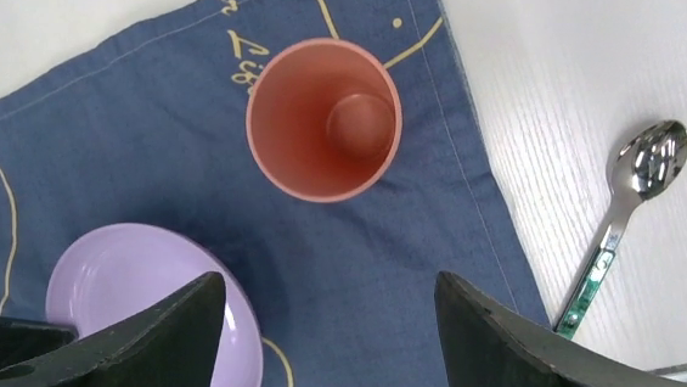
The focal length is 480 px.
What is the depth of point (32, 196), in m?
0.46
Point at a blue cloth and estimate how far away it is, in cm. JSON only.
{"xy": [128, 134], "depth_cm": 42.4}
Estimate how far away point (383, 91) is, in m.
0.35
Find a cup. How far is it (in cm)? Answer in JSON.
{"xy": [322, 113], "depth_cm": 37.1}
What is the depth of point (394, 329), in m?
0.39
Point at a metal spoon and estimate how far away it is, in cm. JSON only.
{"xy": [649, 162], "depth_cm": 31.9}
